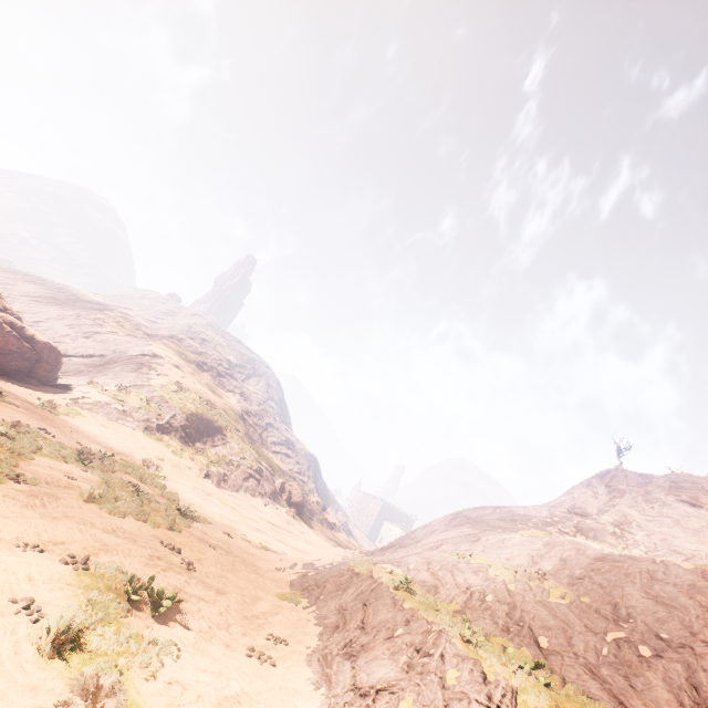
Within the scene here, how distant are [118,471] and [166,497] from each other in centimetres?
261

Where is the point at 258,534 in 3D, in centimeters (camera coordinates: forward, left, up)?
(2214, 598, -1131)

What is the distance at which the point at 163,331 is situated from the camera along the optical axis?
65.8m

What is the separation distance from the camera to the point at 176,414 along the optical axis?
107 ft

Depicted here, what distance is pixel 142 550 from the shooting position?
10.3 meters

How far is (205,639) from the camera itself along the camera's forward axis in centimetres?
779

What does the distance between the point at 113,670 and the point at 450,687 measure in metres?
6.21

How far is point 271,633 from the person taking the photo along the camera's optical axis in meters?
9.52

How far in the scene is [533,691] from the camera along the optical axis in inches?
277

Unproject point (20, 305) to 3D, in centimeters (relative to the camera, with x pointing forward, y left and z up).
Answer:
(4894, 4611, 665)

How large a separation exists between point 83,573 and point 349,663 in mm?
6505

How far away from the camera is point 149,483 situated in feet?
59.6

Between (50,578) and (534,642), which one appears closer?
(50,578)

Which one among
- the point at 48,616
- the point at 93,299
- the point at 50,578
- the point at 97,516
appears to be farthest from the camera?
the point at 93,299

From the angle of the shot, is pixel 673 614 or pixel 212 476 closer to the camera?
pixel 673 614

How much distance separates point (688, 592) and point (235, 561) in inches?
630

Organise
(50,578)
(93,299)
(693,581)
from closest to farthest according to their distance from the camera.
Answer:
(50,578)
(693,581)
(93,299)

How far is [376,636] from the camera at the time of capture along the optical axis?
32.1 ft

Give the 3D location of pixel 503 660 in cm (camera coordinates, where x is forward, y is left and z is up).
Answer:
(784, -332, -680)

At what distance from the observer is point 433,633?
29.8 ft

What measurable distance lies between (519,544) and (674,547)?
48.0 ft

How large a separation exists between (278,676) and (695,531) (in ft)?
111

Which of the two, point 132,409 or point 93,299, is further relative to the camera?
point 93,299
